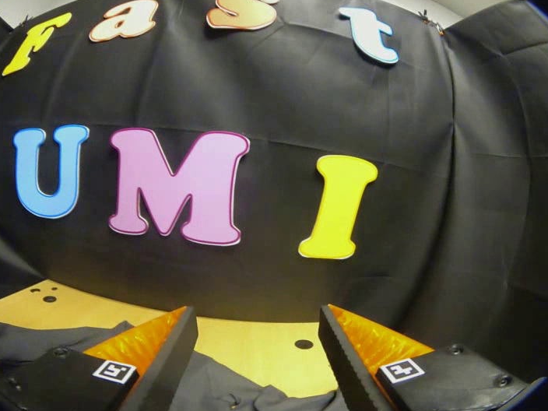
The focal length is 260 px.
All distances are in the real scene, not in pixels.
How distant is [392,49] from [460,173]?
1.615 feet

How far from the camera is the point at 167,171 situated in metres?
0.559

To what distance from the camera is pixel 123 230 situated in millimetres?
577

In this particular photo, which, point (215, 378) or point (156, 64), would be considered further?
point (156, 64)

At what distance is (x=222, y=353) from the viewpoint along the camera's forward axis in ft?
1.736

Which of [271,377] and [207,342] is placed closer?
[271,377]

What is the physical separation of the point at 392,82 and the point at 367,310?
2.655 feet

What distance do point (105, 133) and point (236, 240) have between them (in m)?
0.478

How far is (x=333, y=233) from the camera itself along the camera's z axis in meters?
0.643

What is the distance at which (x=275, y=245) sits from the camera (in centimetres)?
63.6

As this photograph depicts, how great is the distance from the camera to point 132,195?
21.95 inches

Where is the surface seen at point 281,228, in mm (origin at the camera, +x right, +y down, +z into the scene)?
(19, 66, 626)

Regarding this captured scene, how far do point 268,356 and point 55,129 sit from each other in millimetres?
926

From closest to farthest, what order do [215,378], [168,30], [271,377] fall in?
[215,378] → [271,377] → [168,30]

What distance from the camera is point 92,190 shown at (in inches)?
21.31

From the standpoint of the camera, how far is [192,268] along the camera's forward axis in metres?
0.633

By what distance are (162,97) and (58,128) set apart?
336mm

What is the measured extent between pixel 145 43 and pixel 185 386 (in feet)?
3.222

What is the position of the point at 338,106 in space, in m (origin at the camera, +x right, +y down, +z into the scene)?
(0.175, -0.292, 0.593)

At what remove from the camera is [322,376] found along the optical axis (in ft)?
1.497

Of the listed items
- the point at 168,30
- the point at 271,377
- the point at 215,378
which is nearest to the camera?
the point at 215,378

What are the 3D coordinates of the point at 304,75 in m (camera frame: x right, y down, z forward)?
(0.087, -0.384, 0.569)
